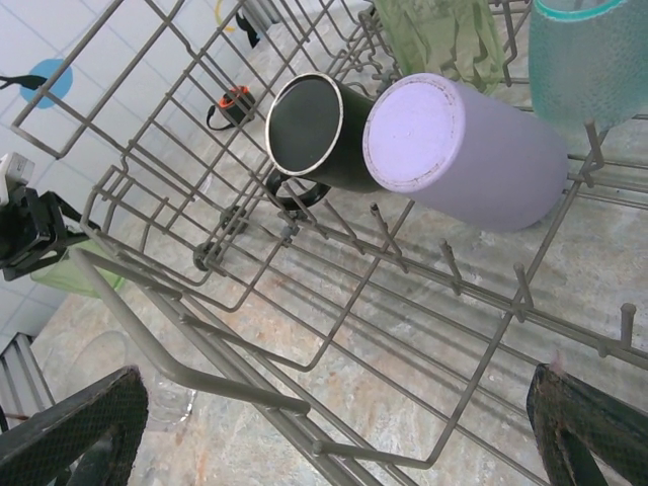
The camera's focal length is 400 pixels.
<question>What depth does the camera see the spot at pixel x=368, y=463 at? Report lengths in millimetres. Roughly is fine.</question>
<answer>About 276 mm.</answer>
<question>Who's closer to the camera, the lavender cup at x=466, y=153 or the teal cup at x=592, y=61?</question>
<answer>The lavender cup.</answer>
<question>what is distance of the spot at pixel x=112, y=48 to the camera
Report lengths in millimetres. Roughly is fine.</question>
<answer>About 637 mm.</answer>
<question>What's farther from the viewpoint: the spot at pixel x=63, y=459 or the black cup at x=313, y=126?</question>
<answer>The black cup at x=313, y=126.</answer>
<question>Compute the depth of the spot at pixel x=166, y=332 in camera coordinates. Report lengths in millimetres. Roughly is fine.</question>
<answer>About 461 mm.</answer>
